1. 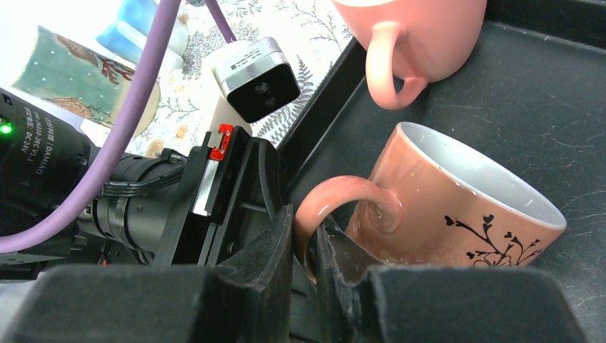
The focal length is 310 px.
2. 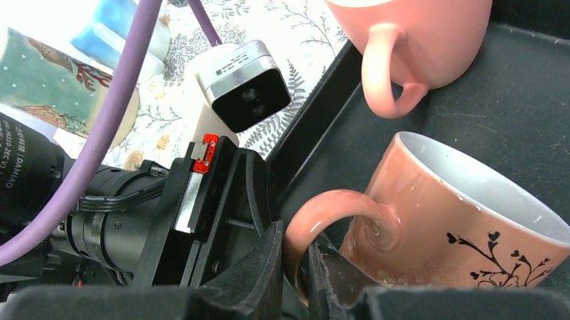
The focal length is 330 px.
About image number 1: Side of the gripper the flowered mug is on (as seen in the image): left
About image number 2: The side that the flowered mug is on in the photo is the left.
